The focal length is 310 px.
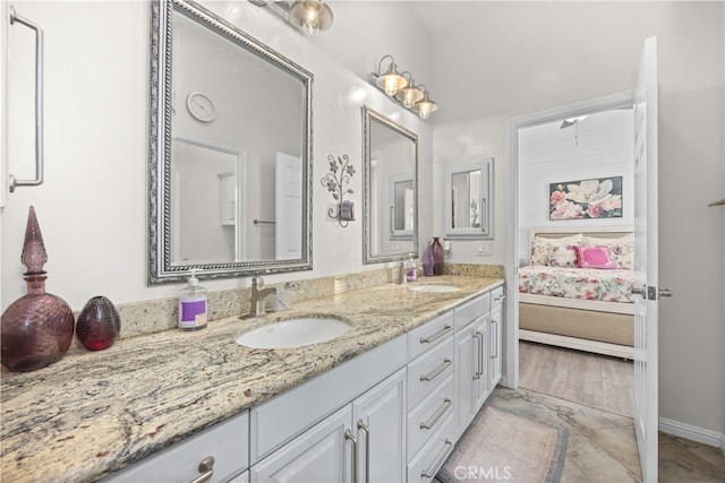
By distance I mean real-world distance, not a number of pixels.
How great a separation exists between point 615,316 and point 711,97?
190 cm

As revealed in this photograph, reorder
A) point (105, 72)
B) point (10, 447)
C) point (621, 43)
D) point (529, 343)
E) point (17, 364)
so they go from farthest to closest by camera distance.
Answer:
point (529, 343) > point (621, 43) > point (105, 72) > point (17, 364) > point (10, 447)

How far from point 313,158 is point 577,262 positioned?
4237mm

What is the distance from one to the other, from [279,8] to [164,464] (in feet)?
5.58

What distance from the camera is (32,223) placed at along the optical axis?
0.77 m

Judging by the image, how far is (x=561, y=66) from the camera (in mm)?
2193

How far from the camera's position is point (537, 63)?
2.29 metres

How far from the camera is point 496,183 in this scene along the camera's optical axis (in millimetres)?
2414

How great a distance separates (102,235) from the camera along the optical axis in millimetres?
919

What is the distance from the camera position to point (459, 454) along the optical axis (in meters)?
1.65

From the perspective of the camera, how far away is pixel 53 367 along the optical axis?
28.9 inches

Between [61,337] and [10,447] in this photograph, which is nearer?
[10,447]

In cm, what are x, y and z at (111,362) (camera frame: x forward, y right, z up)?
(76, -62, -30)

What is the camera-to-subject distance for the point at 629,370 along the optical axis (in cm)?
265

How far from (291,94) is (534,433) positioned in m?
2.31

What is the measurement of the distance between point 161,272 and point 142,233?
0.45 feet

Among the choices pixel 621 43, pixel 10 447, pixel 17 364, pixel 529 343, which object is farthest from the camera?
pixel 529 343

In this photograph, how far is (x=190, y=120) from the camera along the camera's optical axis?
3.71 feet

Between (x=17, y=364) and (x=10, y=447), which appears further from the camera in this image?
(x=17, y=364)

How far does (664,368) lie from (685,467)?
52cm

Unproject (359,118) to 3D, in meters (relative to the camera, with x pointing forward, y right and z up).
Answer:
(1.93, -0.02, 0.77)

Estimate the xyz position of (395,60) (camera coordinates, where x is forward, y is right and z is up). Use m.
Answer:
(2.27, 0.24, 1.33)

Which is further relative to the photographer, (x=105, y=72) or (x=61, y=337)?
(x=105, y=72)
